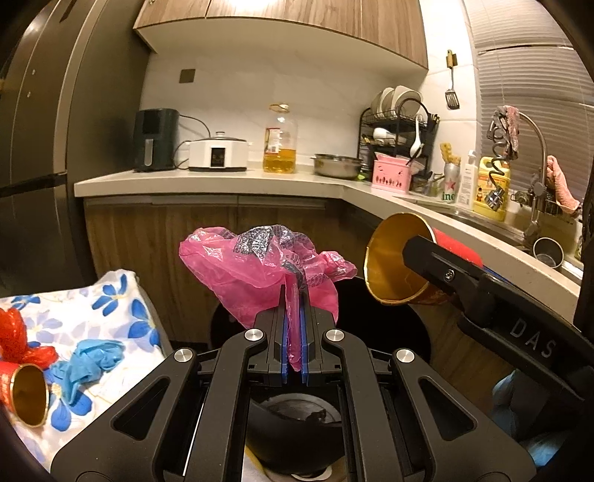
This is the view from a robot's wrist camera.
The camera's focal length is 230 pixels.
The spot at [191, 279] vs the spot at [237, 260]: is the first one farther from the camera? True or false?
true
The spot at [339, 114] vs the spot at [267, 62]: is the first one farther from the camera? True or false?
true
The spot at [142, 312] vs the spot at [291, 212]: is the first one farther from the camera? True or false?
false
